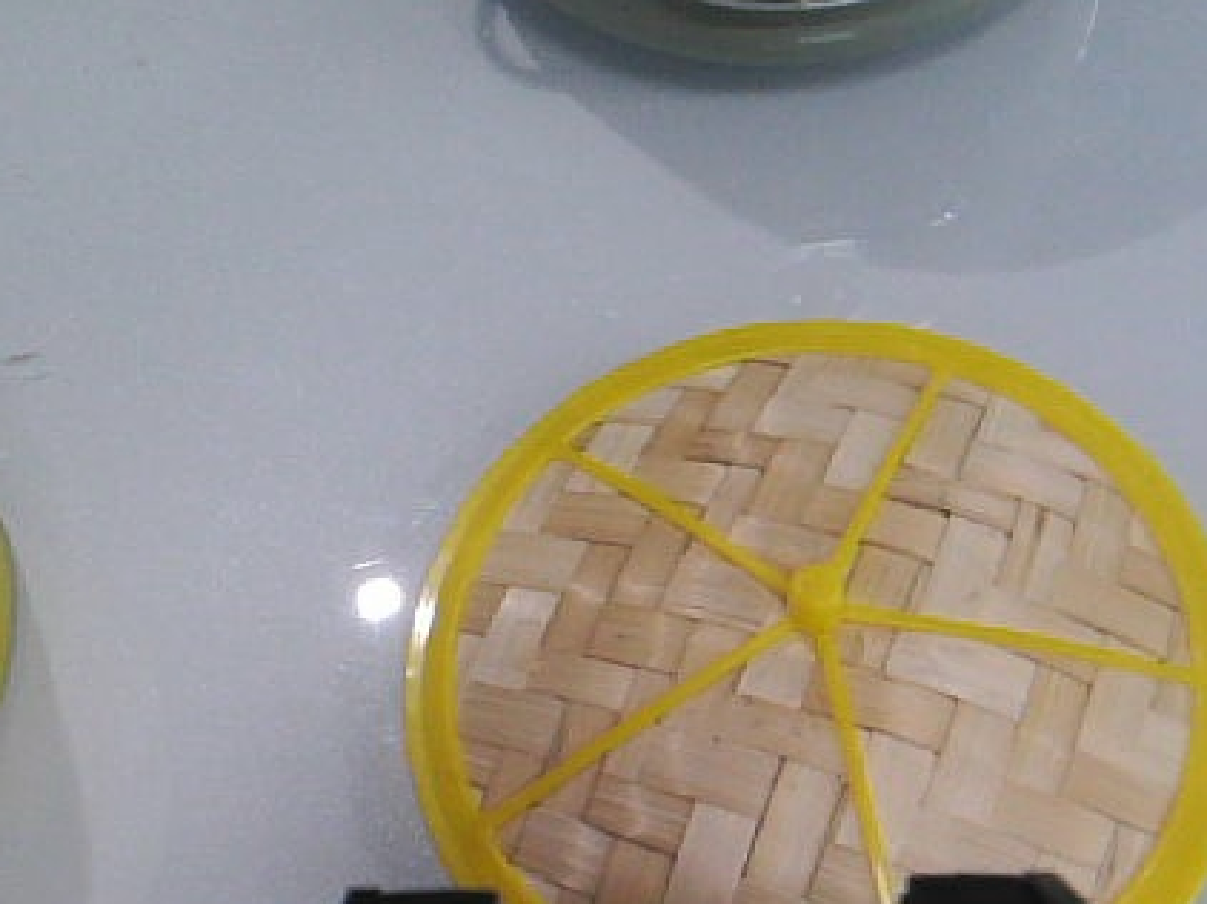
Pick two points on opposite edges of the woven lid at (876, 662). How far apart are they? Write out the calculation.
Real size ≈ 21.7 cm
Edges: (463, 880), (1179, 503)
Size in pixels = √((1179 - 463)² + (880 - 503)²) = 809 px
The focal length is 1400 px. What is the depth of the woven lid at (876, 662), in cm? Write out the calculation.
Depth = focal length · real size / size in pixels = 1400 · 21.7 / 809 = 37.6 cm
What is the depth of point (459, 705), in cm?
37.0
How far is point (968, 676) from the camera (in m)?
0.351
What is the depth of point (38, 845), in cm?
38.0
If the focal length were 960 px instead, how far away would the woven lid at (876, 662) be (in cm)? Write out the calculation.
Depth = focal length · real size / size in pixels = 960 · 21.7 / 809 = 25.8 cm
